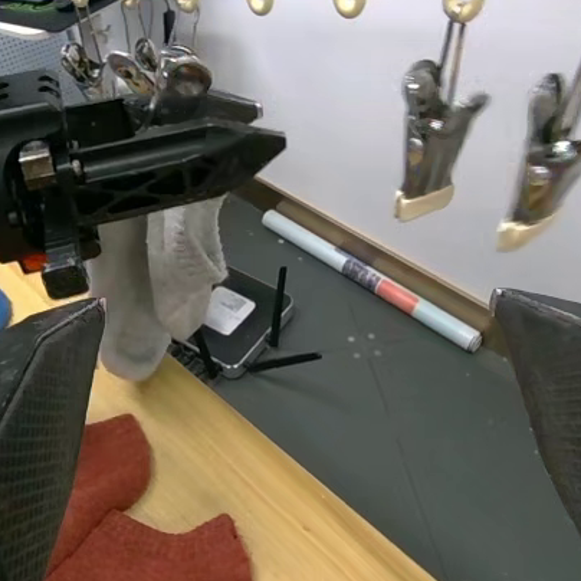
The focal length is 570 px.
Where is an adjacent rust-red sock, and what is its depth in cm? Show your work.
Location: (127, 560)
Endpoints: (74, 555), (246, 555)
Apparent size = 246 - 74 = 172 px
Physical size ~ 9.0 cm
Distance = focal length * physical size / apparent size = 570 * 9.0 / 172 = 29.8 cm
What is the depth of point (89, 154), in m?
0.173
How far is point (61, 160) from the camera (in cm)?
16.9
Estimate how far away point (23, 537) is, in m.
0.068
